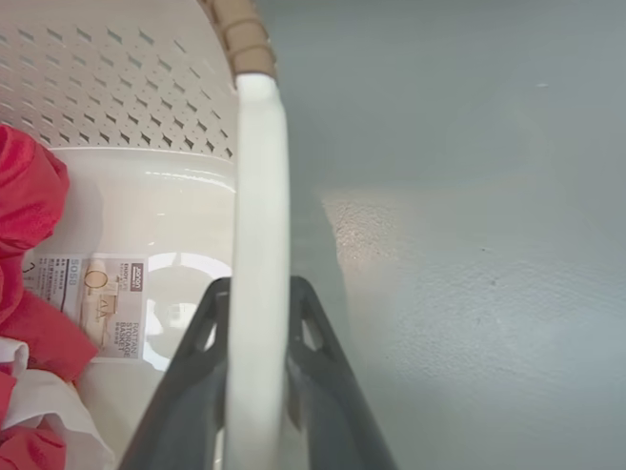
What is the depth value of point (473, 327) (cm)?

23.7 cm

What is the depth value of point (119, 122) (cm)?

21.6 cm

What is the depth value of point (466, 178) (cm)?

25.6 cm

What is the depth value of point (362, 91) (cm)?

27.5 cm

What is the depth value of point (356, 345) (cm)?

23.9 cm

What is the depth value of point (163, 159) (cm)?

23.1 cm

